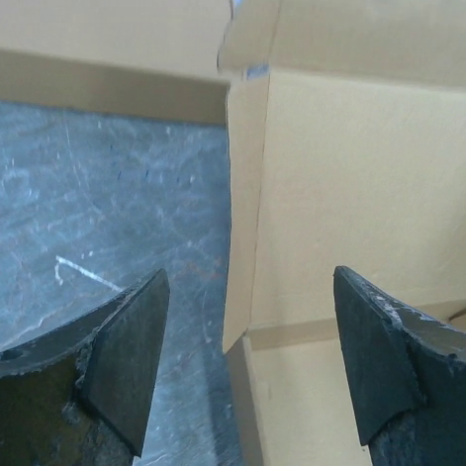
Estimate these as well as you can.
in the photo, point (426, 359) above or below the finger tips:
below
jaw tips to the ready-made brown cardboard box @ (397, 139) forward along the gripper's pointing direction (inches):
5.8
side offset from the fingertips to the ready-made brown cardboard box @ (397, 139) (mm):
109 to the right
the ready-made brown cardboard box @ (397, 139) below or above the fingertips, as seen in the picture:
above
